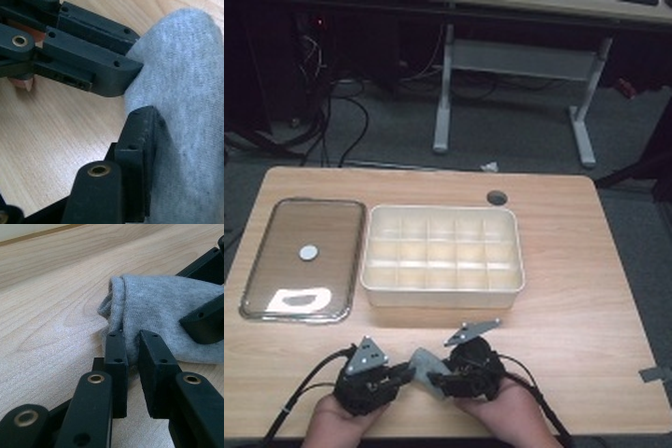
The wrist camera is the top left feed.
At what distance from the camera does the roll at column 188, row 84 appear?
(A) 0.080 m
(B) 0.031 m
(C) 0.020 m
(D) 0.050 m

A

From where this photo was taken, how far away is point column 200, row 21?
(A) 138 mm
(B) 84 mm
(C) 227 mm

B

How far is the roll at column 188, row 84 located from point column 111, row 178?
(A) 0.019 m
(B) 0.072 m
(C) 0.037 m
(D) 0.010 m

C

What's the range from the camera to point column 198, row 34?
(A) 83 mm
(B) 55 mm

A

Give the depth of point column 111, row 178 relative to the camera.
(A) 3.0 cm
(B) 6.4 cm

B

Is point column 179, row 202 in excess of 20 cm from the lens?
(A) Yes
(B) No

B

